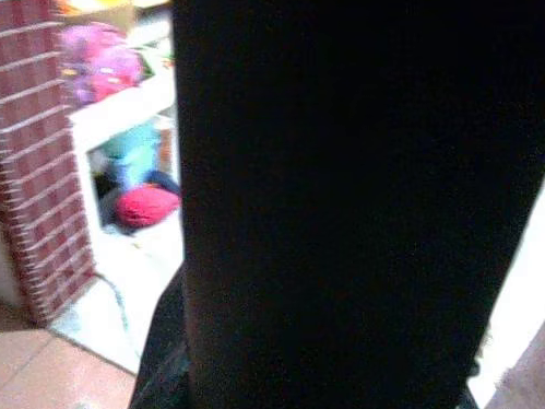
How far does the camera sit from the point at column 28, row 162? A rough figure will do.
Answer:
73 centimeters.
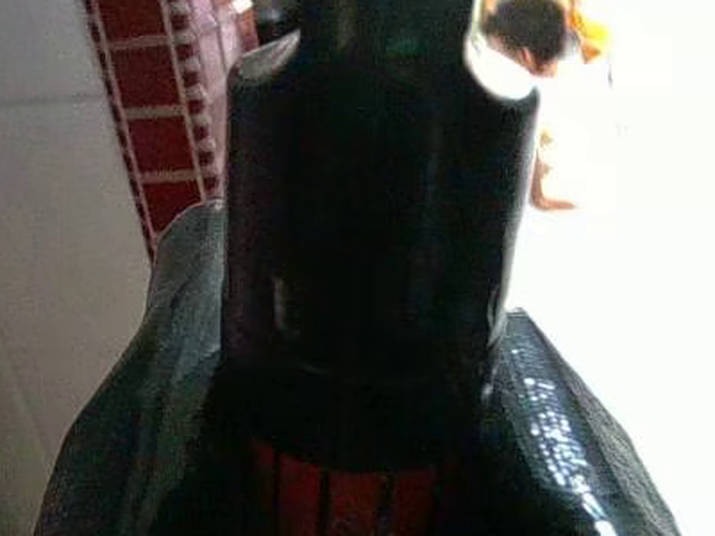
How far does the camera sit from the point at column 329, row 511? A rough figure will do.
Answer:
7 centimeters.
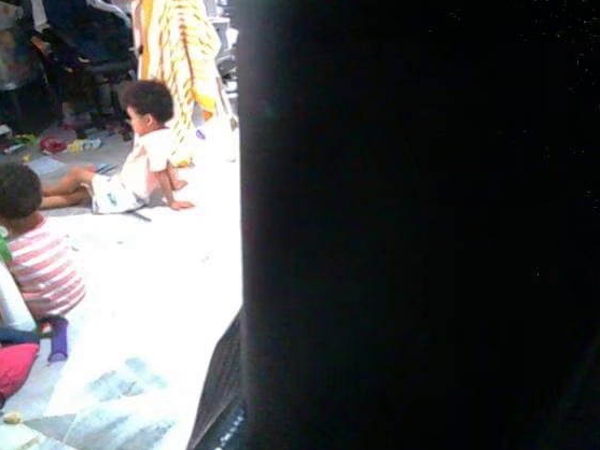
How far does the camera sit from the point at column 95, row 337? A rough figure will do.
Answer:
117 centimeters.
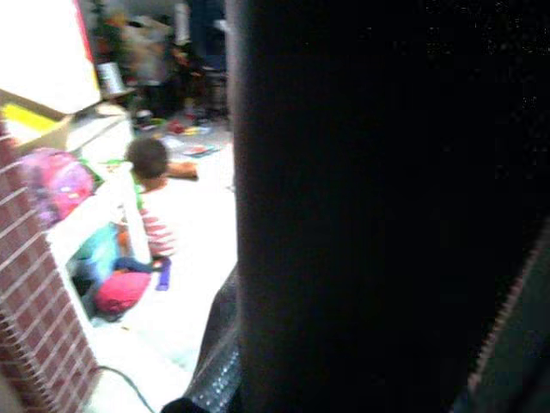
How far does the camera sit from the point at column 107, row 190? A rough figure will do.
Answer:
101 centimeters.
